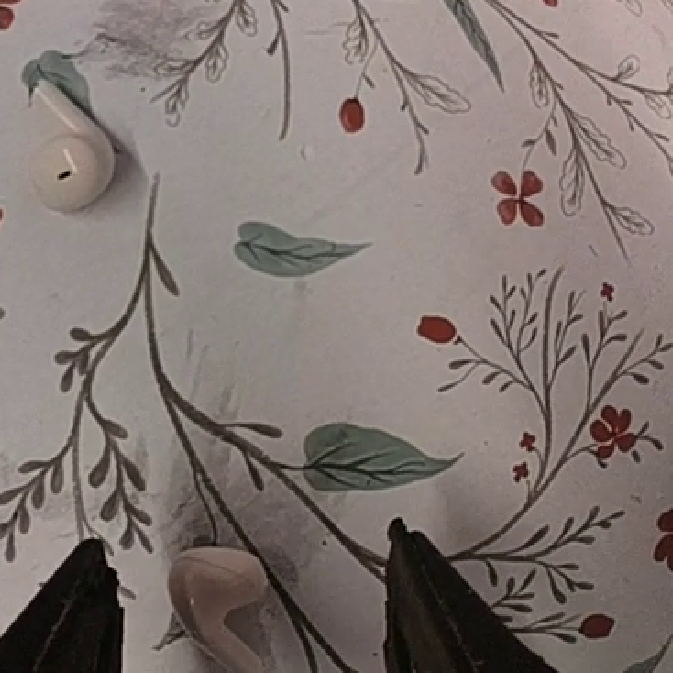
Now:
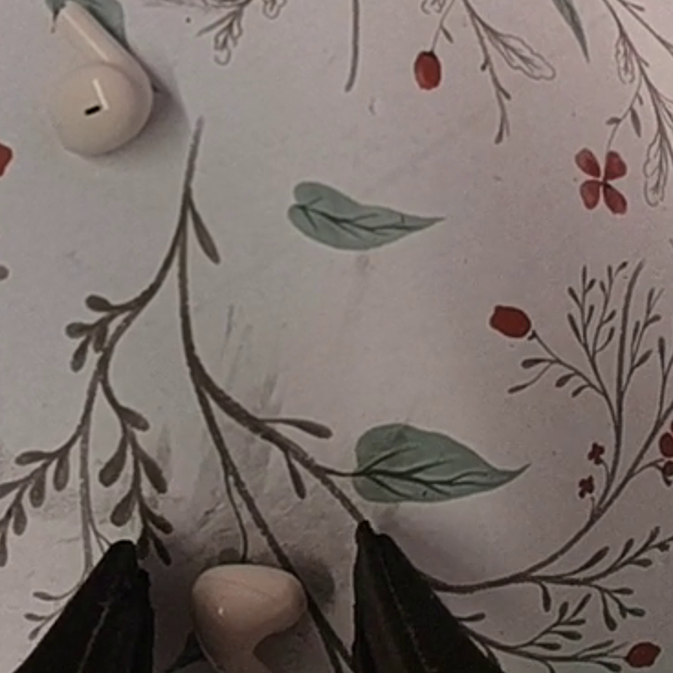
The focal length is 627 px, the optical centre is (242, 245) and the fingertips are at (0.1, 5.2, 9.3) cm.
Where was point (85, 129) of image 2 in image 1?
[59, 190]
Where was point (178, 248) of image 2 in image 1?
[144, 284]
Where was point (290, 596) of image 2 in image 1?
[252, 575]
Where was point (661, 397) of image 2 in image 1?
[588, 388]
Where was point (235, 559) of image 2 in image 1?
[206, 545]
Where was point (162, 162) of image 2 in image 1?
[127, 212]
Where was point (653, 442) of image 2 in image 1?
[584, 429]
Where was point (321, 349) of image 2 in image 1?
[269, 362]
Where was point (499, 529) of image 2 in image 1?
[441, 512]
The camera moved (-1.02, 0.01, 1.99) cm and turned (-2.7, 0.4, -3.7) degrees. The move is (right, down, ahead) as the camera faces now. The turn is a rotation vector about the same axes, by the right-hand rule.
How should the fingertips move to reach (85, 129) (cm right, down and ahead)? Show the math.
In image 1: (59, 190)
Lens distortion: small
With the camera's turn undone = (59, 190) rotated by (2.7, -0.4, 3.7) degrees = (58, 148)
Disparity in x = 58 - 85 = -27 px
Pixels from centre = 58 - 242 = -184 px
Depth = (focal length * move right - pixels from centre * move ahead) / disparity = (627 * (-1.02) - (-184) * 1.99) / (-27) = (-639.54 - (-366.16)) / (-27) = -273.38 / (-27) = 10.1 cm
Right of the camera = (x - centre x) * depth / focal length = (85 - 242) * 10.1 / 627 = -2.5 cm
Down from the camera = (y - centre y) * depth / focal length = (129 - 245) * 10.1 / 627 = -1.9 cm
From the fingertips = (right, down, depth) - fingertips = (-2.5, -1.9, 10.1) - (0.1, 5.2, 9.3) = (-2.6, -7.1, 0.8) cm
Between the fingers? no
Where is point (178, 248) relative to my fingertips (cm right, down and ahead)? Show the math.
In image 1: (144, 284)
Lens distortion: small
With the camera's turn undone = (144, 284) rotated by (2.7, -0.4, 3.7) degrees = (138, 248)
Disparity in x = 138 - 178 = -40 px
Pixels from centre = 138 - 242 = -104 px
Depth = (focal length * move right - pixels from centre * move ahead) / disparity = (627 * (-1.02) - (-104) * 1.99) / (-40) = (-639.54 - (-206.96)) / (-40) = -432.58 / (-40) = 10.8 cm
Right of the camera = (x - centre x) * depth / focal length = (178 - 242) * 10.8 / 627 = -1.1 cm
Down from the camera = (y - centre y) * depth / focal length = (248 - 245) * 10.8 / 627 = 0.1 cm
From the fingertips = (right, down, depth) - fingertips = (-1.1, 0.1, 10.8) - (0.1, 5.2, 9.3) = (-1.2, -5.1, 1.5) cm
Between the fingers? no
